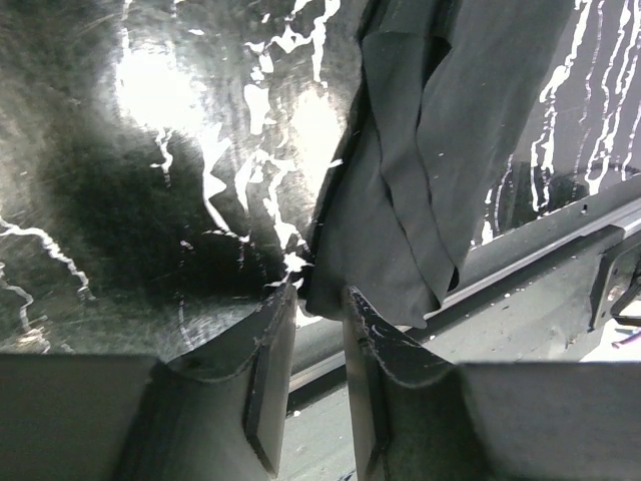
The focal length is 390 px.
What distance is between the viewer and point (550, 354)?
0.970 feet

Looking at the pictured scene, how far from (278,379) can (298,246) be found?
53 millimetres

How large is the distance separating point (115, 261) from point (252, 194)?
0.152 ft

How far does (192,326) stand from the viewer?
136 millimetres

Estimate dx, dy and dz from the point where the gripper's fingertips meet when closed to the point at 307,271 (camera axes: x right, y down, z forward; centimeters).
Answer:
(-0.4, -0.9, 0.5)

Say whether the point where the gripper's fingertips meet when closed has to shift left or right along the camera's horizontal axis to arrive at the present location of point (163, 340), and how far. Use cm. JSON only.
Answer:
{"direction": "left", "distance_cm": 5.2}

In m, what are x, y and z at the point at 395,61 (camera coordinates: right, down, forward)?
(0.027, -0.066, 0.141)

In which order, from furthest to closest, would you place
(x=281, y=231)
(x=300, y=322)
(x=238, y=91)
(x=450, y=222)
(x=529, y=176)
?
(x=529, y=176), (x=450, y=222), (x=300, y=322), (x=281, y=231), (x=238, y=91)

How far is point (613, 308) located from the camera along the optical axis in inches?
12.57

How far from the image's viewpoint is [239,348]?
8.5cm

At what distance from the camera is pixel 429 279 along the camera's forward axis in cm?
19.2

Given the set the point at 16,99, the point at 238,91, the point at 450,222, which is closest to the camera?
the point at 16,99

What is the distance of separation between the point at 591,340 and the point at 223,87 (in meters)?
0.36

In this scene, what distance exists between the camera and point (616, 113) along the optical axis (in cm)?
23.4

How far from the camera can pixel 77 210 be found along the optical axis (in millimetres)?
105

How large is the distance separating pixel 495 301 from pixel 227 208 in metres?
0.18

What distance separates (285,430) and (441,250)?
0.366 ft

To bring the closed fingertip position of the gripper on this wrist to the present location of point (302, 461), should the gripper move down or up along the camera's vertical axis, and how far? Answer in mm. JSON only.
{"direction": "down", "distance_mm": 86}

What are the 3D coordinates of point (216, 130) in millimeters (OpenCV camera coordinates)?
(-32, -34, 117)

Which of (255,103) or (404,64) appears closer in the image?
(255,103)

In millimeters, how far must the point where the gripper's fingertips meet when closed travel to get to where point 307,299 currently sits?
10

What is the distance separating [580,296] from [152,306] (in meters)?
0.30

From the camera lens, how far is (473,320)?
228 millimetres

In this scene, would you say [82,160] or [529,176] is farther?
[529,176]

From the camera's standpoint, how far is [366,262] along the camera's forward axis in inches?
6.60

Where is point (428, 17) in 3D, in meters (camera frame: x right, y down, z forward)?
(0.039, -0.082, 0.140)

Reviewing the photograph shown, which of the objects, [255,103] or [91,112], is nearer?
[91,112]
